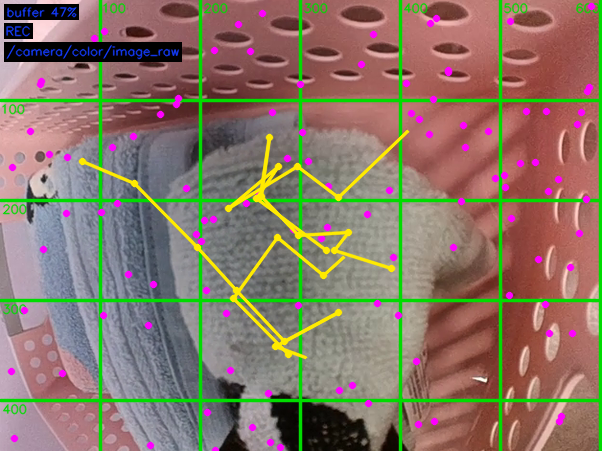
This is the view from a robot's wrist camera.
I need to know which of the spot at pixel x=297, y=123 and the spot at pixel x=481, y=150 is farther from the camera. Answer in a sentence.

Given the spot at pixel x=297, y=123 and the spot at pixel x=481, y=150, the farther one from the lens is the spot at pixel x=297, y=123.

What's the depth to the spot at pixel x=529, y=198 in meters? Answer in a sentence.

By my estimate, the spot at pixel x=529, y=198 is 0.084 meters from the camera.

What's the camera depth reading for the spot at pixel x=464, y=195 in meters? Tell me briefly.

The spot at pixel x=464, y=195 sits 0.095 meters from the camera.

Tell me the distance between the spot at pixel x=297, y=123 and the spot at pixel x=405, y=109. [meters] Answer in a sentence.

As the crow flies, the spot at pixel x=297, y=123 to the spot at pixel x=405, y=109 is 0.038 meters.

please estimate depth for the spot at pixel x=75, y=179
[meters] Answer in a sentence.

The distance from the camera to the spot at pixel x=75, y=179 is 0.096 meters.

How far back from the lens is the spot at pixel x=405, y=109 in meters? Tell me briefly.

The depth of the spot at pixel x=405, y=109 is 0.095 meters.

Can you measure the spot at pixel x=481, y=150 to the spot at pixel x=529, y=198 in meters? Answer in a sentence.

Measured point to point, the spot at pixel x=481, y=150 and the spot at pixel x=529, y=198 are 0.022 meters apart.

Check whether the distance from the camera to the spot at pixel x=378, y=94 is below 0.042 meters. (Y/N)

N

